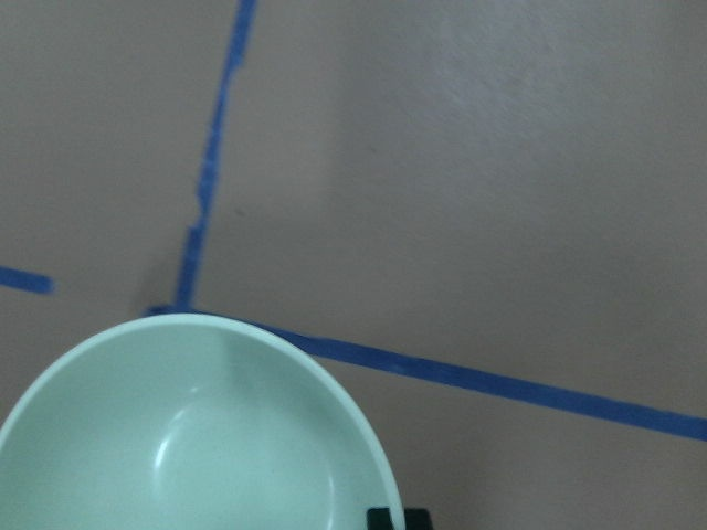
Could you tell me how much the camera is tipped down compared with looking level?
82°
